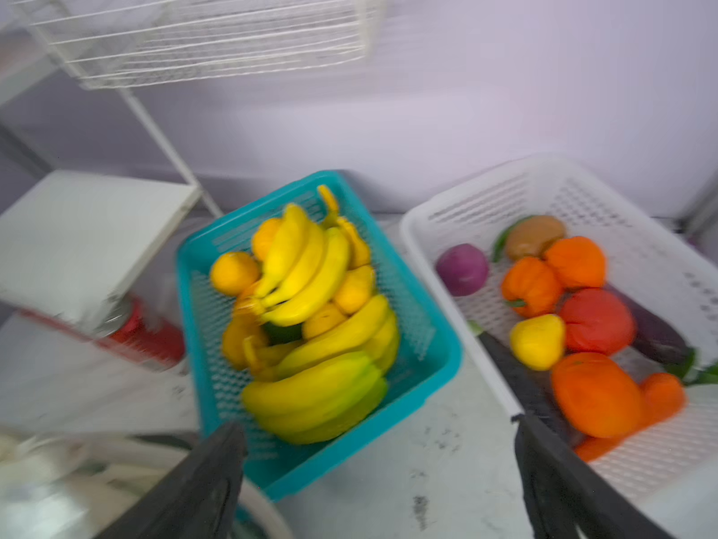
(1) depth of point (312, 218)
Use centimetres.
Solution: Roughly 50.7 cm from the viewpoint.
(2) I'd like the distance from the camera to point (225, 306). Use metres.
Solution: Somewhere near 0.453 m.
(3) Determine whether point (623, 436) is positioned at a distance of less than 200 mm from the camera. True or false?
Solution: false
